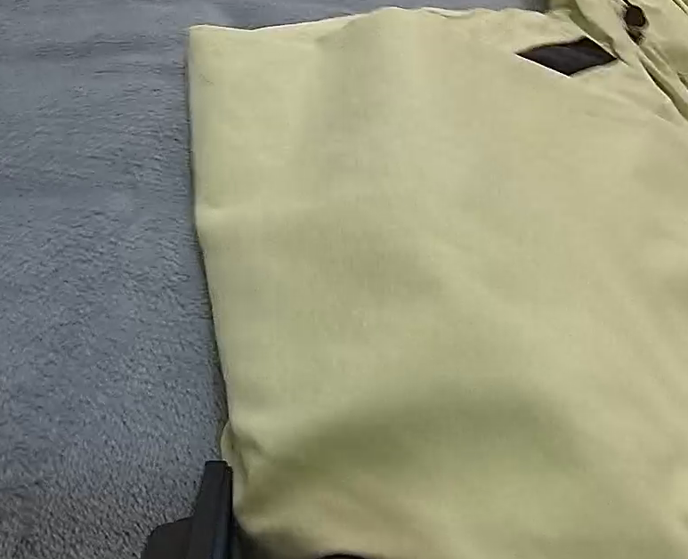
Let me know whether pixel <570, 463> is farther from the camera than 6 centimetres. Yep.
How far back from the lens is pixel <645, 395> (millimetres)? 119
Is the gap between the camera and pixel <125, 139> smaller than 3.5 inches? Nope.
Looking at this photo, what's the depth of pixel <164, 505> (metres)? 0.104
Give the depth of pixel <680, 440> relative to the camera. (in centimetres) 11.3
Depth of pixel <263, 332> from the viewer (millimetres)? 118
